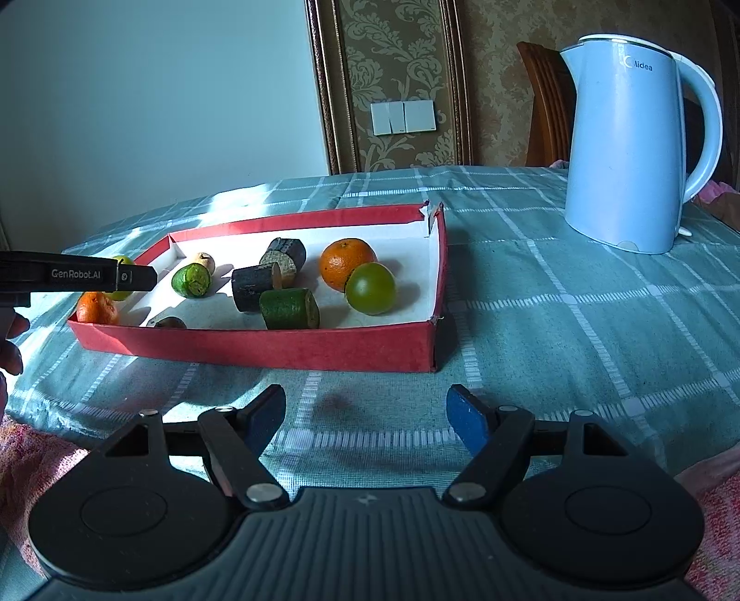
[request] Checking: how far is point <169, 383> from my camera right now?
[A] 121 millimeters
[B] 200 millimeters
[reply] [B]
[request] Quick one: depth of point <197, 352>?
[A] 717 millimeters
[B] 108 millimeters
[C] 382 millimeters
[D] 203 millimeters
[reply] [D]
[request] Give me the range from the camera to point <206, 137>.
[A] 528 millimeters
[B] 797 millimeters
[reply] [B]
